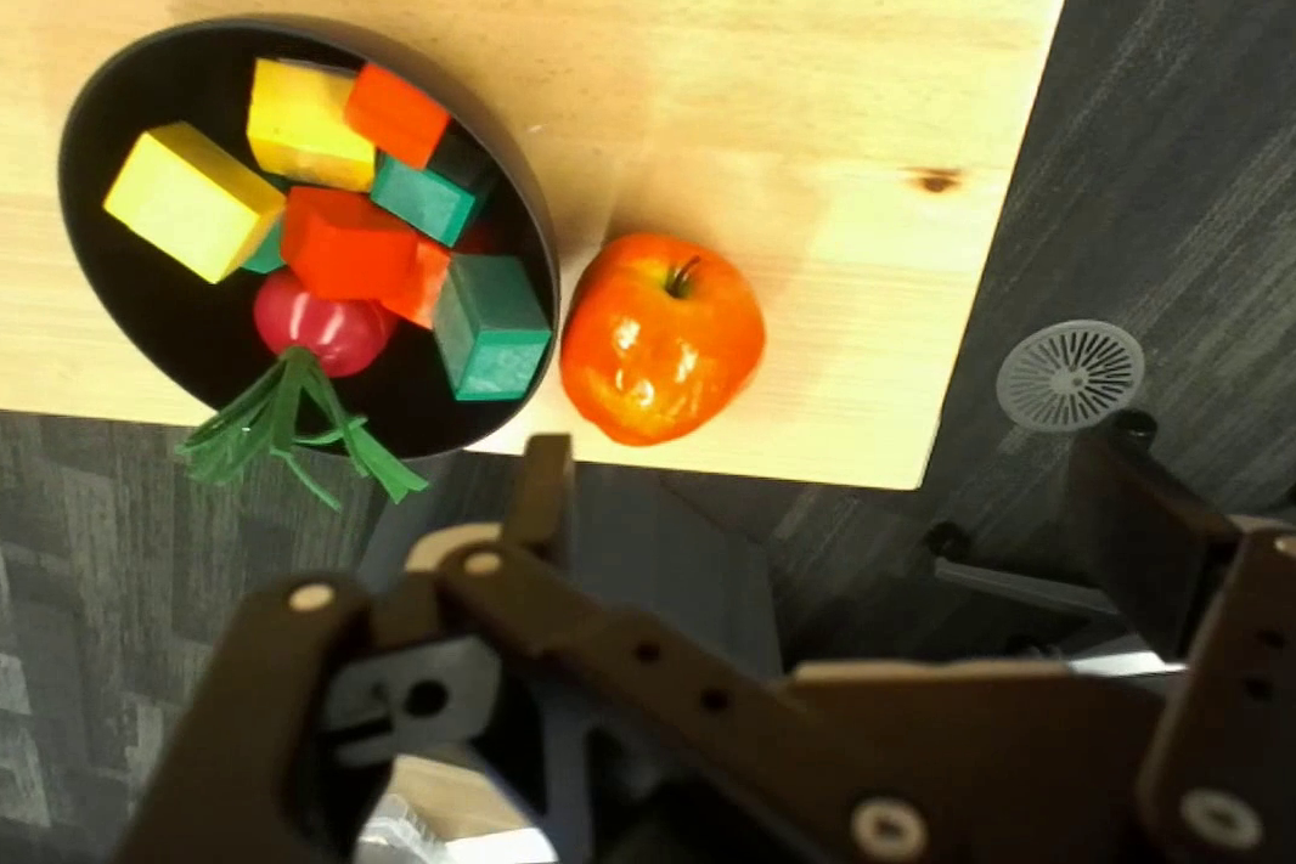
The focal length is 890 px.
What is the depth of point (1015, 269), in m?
1.431
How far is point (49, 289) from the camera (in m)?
0.430
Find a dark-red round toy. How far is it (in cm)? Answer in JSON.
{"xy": [322, 323], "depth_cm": 36.0}
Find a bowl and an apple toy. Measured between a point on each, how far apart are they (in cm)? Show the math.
Bowl: pixel (168, 323), depth ~ 36.9 cm
Apple toy: pixel (663, 338), depth ~ 35.0 cm
Offset in the image plane ~ 20.5 cm
Depth offset = 36.9 - 35.0 = 1.9 cm
Straight-line distance = sqrt(offset in the image plane**2 + depth offset**2) = sqrt(20.5**2 + 1.9**2) = 20.6 cm
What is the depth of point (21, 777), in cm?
252.4
